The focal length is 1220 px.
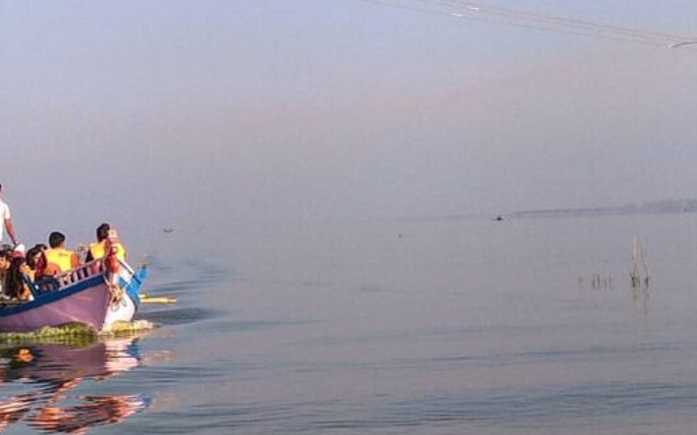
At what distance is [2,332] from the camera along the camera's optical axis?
29.7m

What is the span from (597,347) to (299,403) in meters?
9.53

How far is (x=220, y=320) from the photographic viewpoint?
118ft

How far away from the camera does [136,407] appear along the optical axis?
61.7ft

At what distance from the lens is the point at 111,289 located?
91.9 ft

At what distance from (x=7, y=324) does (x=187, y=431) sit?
13.9 meters

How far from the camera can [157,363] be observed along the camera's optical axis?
24.5m

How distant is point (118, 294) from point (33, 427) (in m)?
11.6

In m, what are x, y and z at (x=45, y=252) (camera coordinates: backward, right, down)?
(-28.93, -7.26, 0.85)

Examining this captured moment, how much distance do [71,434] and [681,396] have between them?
9447 mm

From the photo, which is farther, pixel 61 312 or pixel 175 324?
pixel 175 324

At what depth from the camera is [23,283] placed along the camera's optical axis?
28880 millimetres

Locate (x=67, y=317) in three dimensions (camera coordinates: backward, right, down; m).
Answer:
(-28.52, -6.64, 2.37)

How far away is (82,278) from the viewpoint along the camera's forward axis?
90.7 feet

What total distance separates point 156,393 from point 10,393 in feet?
8.34

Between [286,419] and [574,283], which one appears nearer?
[286,419]

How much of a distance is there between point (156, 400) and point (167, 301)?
14.0 meters

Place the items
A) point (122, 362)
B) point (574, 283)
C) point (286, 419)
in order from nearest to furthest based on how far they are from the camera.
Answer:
1. point (286, 419)
2. point (122, 362)
3. point (574, 283)

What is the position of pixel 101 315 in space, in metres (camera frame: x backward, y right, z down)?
(-28.61, -5.85, 2.31)

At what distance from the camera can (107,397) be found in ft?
64.8

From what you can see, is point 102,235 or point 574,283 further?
point 574,283

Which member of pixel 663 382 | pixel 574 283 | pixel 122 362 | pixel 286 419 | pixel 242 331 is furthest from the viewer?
pixel 574 283

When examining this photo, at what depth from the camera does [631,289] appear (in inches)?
1678
